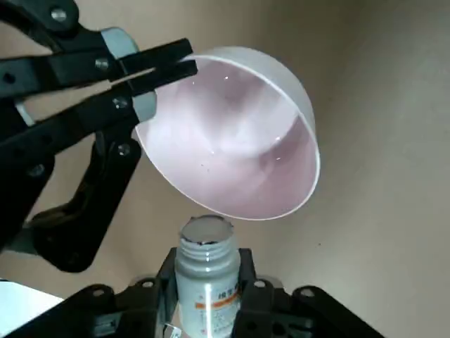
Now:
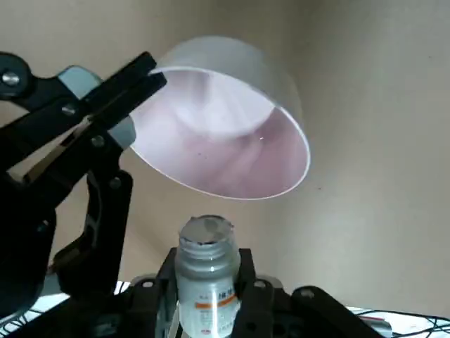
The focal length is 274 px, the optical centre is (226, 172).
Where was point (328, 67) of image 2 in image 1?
[344, 121]
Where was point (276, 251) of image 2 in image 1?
hidden
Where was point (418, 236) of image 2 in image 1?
[417, 318]
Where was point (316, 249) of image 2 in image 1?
hidden
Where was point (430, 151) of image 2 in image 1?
[438, 224]
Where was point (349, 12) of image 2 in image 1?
[370, 74]
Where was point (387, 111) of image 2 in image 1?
[397, 175]
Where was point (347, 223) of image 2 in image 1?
[343, 287]
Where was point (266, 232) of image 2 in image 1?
hidden
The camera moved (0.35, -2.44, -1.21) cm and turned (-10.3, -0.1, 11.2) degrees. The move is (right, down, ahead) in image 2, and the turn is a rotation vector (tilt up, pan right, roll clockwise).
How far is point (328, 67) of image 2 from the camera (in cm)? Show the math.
In image 1: (344, 121)
Lens distortion: small
With the camera's turn undone = (344, 121) rotated by (10.3, 0.1, -11.2) degrees = (334, 44)
Parallax in y = 44 - 67 = -23 px
Pixels from centre = 44 - 172 = -128 px
Depth = (focal length · move down - pixels from centre · move ahead) / parallax = (274 · (-2.44) - (-128) · (-1.21)) / (-23) = (-668.56 - 154.88) / (-23) = -823.44 / (-23) = 35.8 cm
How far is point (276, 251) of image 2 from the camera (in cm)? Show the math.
In image 1: hidden, so can't triangulate
Depth by eye ≈ 53.6 cm
